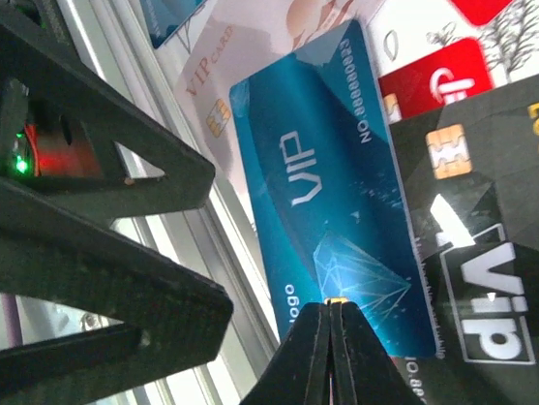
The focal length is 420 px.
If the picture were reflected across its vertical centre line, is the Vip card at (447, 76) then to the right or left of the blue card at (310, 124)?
left
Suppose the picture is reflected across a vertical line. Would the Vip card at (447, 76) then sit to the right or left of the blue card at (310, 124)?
left
